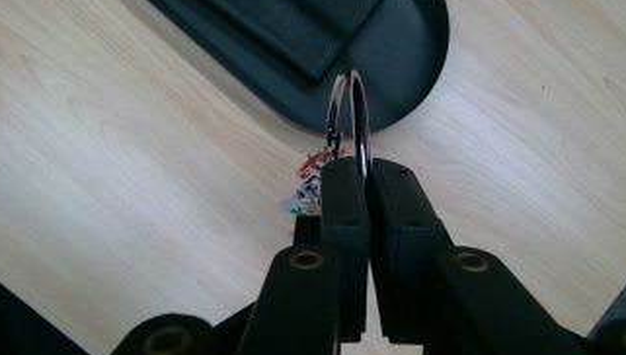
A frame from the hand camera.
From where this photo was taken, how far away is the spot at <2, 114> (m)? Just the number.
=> 0.326
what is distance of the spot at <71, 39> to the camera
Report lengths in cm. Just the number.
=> 32.7
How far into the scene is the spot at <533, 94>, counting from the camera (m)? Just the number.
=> 0.335
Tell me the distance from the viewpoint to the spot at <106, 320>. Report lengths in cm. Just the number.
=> 32.5
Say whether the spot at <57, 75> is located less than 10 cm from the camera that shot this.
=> No.
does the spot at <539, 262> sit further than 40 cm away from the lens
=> No.
